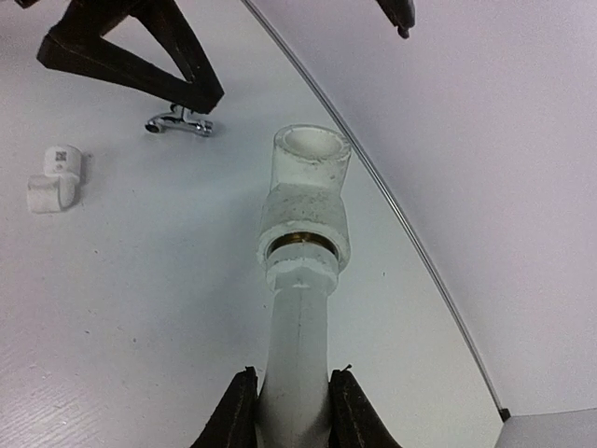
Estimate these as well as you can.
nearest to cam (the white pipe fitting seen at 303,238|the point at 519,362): the white pipe fitting seen at 303,238
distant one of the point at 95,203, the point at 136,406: the point at 95,203
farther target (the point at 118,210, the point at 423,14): the point at 423,14
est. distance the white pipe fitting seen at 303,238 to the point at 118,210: 238 mm
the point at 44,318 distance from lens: 210 mm
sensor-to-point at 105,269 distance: 256 mm
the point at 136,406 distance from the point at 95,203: 191 mm
